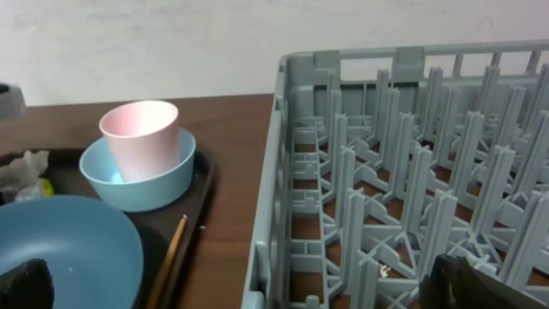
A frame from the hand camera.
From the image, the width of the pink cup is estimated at 0.07 meters.
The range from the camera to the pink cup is 0.35 meters.
